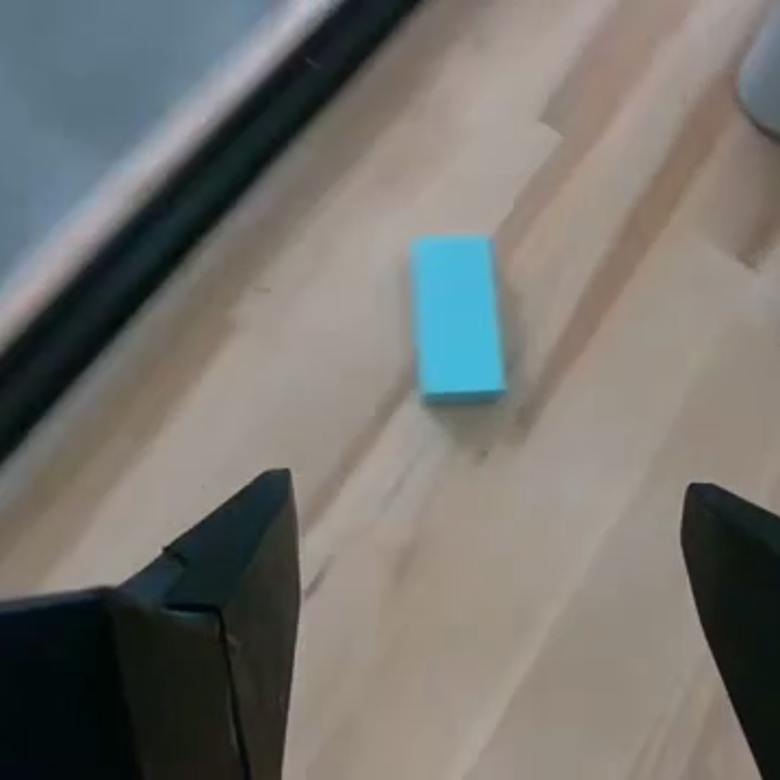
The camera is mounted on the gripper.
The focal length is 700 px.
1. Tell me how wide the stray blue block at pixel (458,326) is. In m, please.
0.030 m
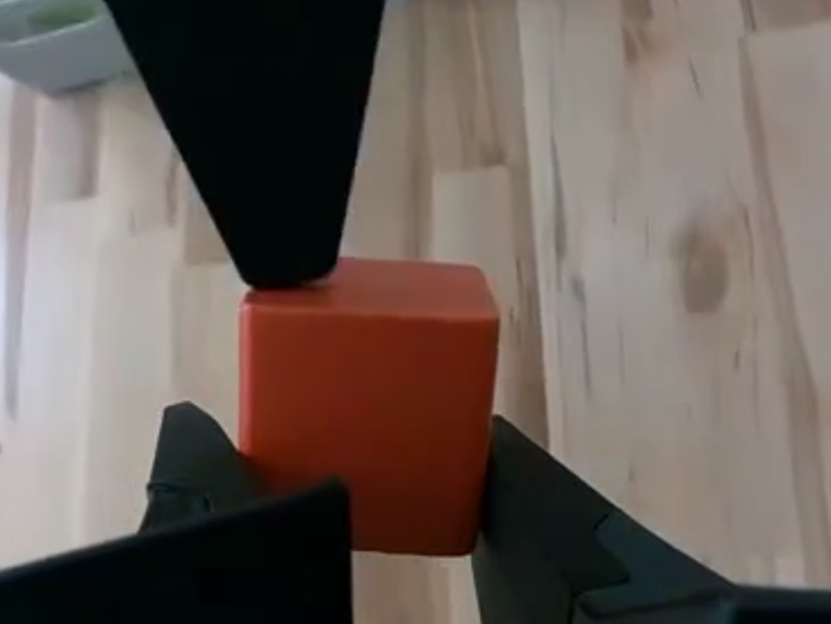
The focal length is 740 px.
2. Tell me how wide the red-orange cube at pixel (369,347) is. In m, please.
0.029 m
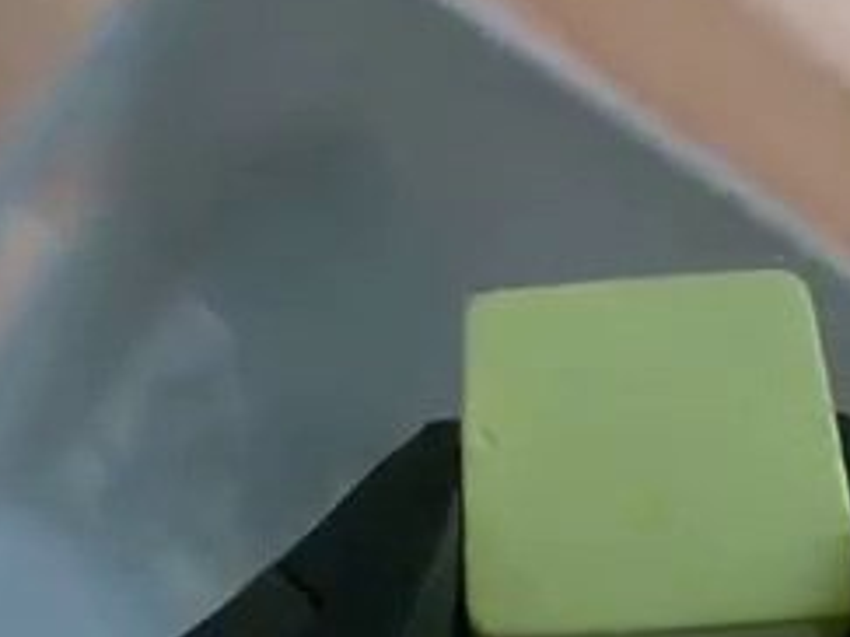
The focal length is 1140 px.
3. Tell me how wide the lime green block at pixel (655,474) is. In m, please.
0.029 m
